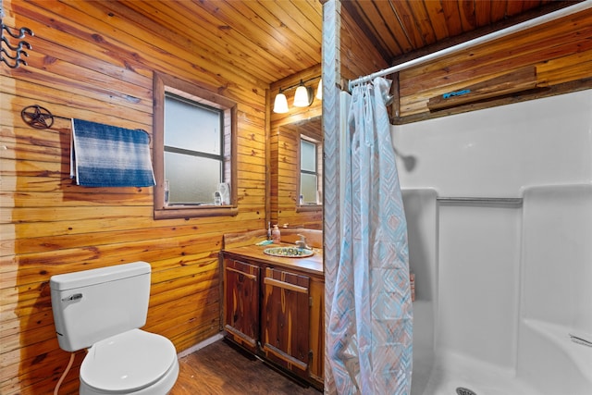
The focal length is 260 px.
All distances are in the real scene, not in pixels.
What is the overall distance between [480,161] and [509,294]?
2.66ft

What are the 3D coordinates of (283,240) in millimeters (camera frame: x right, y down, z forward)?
(-125, 426, 2557)

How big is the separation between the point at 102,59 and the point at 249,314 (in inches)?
78.4

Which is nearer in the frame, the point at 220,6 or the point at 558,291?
the point at 558,291

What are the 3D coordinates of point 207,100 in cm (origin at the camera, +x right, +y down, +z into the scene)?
(-76, -84, 221)

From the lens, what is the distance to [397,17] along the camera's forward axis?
1.55 metres

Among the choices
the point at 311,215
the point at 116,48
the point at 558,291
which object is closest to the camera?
the point at 558,291

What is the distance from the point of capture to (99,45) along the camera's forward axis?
1.59 m

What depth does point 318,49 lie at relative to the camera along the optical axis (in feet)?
7.02

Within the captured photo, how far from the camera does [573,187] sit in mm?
1345

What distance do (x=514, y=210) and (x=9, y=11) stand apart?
294 cm

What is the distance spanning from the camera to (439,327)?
1.70 meters

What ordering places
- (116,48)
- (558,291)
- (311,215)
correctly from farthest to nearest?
(311,215), (116,48), (558,291)

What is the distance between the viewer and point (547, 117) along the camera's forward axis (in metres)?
1.40

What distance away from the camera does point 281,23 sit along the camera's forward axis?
6.12 feet

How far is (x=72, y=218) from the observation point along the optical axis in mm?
1497

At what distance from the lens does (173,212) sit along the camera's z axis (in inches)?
76.9

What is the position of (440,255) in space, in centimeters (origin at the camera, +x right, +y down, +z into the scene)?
(97, 39, 172)

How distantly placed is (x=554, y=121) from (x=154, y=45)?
257 cm

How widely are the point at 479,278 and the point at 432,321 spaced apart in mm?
409

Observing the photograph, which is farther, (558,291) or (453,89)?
(453,89)

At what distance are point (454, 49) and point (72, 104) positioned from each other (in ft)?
6.77
